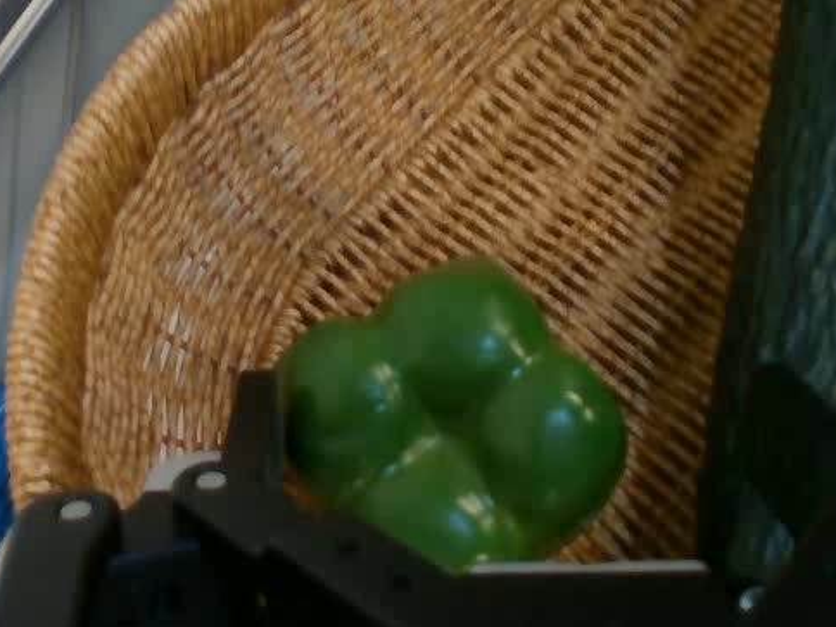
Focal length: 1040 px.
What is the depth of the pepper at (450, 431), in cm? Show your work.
Real size ~ 5.3 cm
Opposite edges: (353, 318), (554, 551)
Size in pixels = sqrt((554 - 353)**2 + (551 - 318)**2) = 308 px
Distance from the camera = focal length * real size / size in pixels = 1040 * 5.3 / 308 = 17.9 cm
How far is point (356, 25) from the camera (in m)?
0.29
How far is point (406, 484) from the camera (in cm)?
17.7
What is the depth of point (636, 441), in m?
0.26
